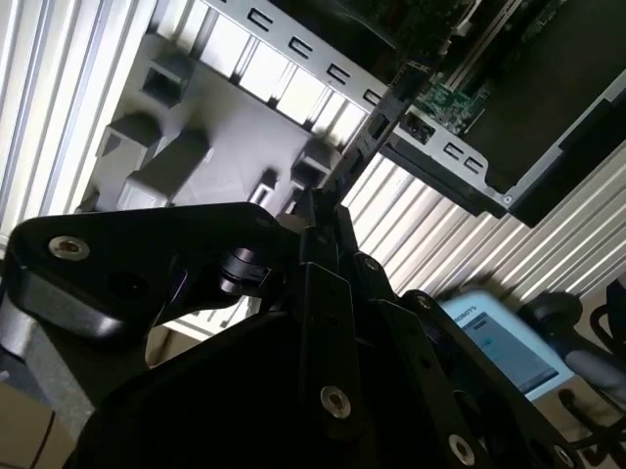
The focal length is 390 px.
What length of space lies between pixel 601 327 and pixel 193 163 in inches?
40.00

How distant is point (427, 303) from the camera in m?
0.12

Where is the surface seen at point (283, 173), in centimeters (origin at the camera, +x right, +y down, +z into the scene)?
(-2.9, -6.1, 38.9)

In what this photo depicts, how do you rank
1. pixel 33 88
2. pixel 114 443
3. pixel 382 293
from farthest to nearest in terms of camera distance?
1. pixel 33 88
2. pixel 382 293
3. pixel 114 443

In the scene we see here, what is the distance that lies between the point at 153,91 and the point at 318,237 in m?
0.27

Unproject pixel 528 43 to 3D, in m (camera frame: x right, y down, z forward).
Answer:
(0.184, -0.162, 0.326)

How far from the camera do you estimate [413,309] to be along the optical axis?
0.373 ft

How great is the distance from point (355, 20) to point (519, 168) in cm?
13.2

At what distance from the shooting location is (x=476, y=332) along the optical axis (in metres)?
0.47

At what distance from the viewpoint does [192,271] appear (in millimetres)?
91

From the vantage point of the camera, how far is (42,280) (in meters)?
0.06

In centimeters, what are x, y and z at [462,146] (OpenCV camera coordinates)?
(8.2, -4.8, 21.0)

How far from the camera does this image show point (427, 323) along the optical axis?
109 mm

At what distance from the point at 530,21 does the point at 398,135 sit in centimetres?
21.3

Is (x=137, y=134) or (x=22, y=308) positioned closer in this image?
(x=22, y=308)

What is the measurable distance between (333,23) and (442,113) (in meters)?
0.19

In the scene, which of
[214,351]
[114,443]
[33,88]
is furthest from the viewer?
[33,88]

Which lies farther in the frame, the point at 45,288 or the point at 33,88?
the point at 33,88

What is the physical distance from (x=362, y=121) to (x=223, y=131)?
0.436 feet

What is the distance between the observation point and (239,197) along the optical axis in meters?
0.40

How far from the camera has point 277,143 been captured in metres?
0.37

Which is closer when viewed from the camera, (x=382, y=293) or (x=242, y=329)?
(x=242, y=329)

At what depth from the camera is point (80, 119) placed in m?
0.37
